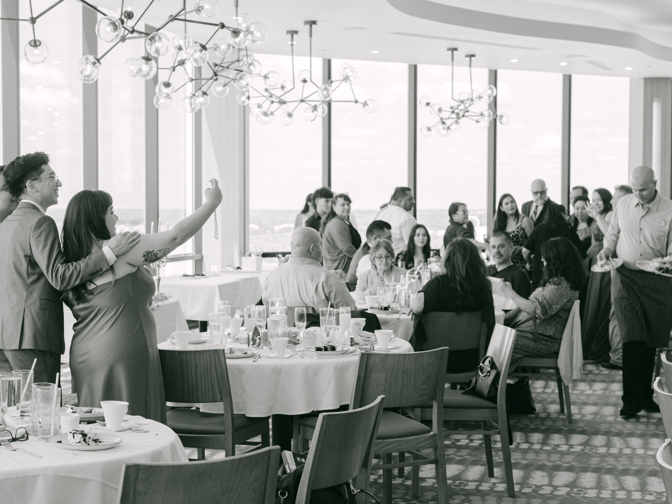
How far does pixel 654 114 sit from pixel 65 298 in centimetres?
1217

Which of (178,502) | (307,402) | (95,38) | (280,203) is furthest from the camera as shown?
(280,203)

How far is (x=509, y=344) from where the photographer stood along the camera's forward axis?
452 centimetres

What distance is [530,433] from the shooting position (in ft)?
19.0

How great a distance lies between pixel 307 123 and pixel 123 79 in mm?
3879

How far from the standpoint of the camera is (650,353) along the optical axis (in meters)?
6.29

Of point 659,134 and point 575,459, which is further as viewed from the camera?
point 659,134

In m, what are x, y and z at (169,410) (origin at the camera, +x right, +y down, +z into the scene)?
(-0.84, 0.80, 4.18)

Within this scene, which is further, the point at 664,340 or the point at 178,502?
the point at 664,340

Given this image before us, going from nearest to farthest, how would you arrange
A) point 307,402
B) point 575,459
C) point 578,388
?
1. point 307,402
2. point 575,459
3. point 578,388

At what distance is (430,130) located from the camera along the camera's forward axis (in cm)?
1177

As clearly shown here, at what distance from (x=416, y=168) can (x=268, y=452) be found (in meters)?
11.5

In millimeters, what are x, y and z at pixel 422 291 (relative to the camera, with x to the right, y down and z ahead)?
(541, 246, 5212)

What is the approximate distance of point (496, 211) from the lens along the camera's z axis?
1180 cm

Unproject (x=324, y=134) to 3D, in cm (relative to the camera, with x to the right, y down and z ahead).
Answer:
(-18, -183, 1294)

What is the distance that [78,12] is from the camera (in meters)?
8.74

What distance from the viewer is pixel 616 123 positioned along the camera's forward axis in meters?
14.0

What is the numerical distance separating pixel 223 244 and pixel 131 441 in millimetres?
9098

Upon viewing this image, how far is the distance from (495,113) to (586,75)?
190cm

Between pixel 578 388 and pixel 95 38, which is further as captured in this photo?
pixel 95 38

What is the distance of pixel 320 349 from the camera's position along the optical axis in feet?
14.0

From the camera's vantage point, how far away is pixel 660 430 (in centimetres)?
586

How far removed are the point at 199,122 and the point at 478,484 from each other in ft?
25.7
